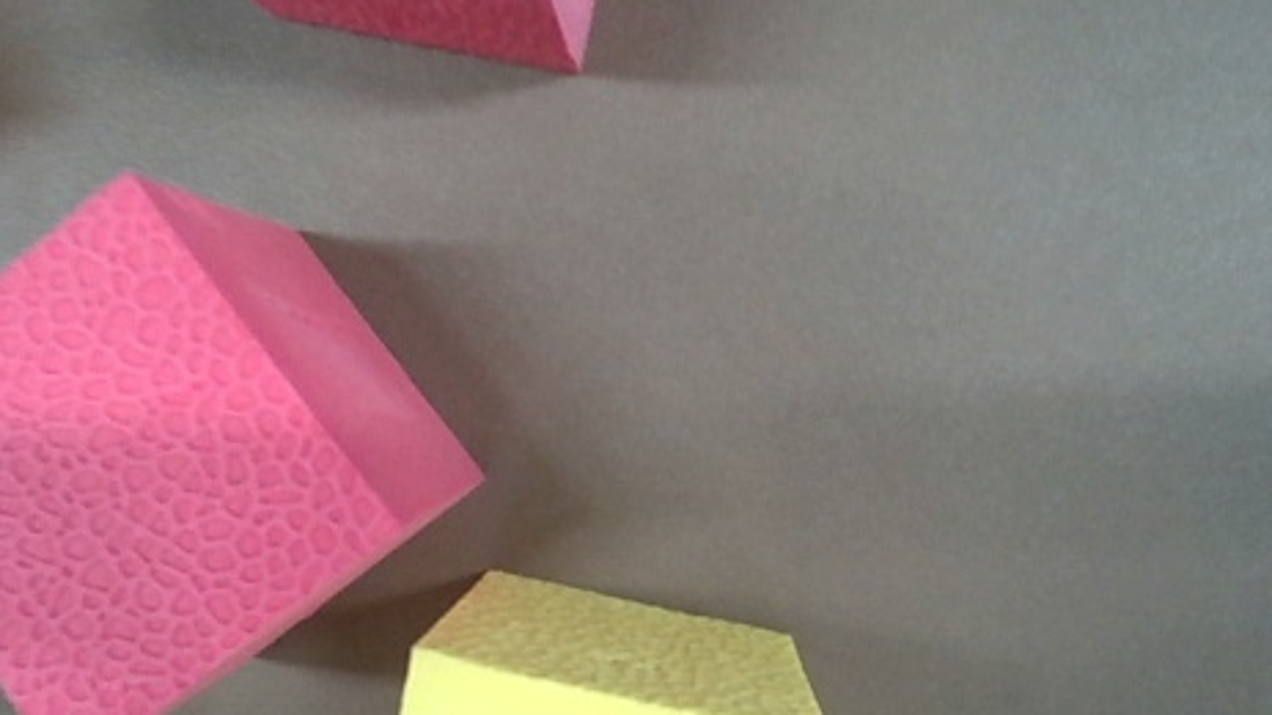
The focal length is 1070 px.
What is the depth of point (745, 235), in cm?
19.9
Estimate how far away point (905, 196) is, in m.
0.198
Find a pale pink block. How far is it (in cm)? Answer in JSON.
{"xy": [157, 441], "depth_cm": 14.2}
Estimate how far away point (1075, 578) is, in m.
0.205
